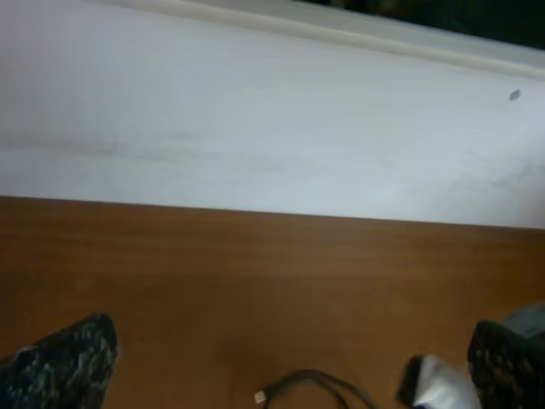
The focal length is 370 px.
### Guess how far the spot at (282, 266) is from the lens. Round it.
Roughly 0.68 meters from the viewpoint.

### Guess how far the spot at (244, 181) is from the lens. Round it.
Roughly 0.70 meters from the viewpoint.

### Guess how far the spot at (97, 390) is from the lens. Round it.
Roughly 0.09 meters from the viewpoint.

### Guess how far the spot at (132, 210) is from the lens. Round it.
Roughly 0.71 meters from the viewpoint.

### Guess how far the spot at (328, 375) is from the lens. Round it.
Roughly 0.56 meters from the viewpoint.

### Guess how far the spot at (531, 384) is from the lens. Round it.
Roughly 0.07 meters from the viewpoint.

